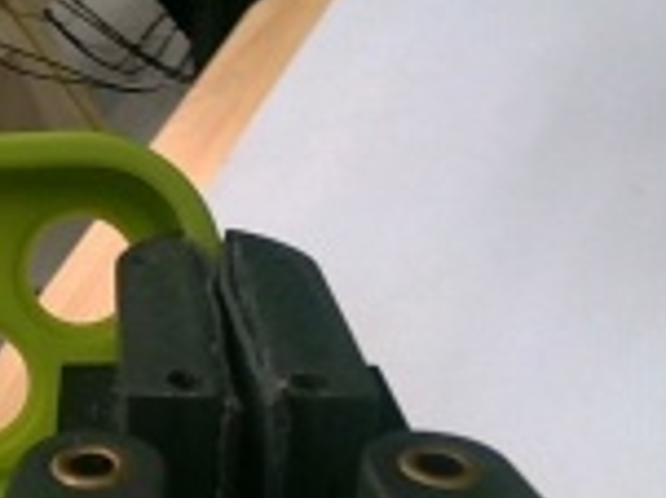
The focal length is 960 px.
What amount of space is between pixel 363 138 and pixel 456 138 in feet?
0.167

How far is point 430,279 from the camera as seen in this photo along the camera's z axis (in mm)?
413

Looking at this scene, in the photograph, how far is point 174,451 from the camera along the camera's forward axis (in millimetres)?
79

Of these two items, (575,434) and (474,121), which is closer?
(575,434)

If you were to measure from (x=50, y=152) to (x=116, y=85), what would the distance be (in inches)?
71.25

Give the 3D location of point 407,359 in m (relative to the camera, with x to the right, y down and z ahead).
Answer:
(0.027, 0.043, 0.388)

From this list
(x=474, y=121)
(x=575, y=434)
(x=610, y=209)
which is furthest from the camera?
(x=474, y=121)

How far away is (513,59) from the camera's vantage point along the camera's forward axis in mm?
493

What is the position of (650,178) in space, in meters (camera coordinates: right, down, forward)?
(0.118, -0.027, 0.406)

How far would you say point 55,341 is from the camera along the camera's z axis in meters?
0.132

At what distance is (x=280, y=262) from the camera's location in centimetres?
11.2

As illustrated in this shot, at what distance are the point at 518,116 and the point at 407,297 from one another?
0.107m

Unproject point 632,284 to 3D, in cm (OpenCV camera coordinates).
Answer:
(10.3, 1.3, 37.4)

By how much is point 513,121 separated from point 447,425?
0.164m

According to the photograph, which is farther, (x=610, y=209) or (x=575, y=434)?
(x=610, y=209)

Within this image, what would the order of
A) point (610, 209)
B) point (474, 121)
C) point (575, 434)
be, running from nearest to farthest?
point (575, 434) → point (610, 209) → point (474, 121)

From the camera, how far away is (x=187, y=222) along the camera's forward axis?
12.6cm

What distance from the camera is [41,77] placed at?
1660mm

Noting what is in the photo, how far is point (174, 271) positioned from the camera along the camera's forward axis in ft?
0.344

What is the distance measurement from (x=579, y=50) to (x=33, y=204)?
0.389 m

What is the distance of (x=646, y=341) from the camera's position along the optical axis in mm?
355

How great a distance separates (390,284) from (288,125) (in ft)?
0.485
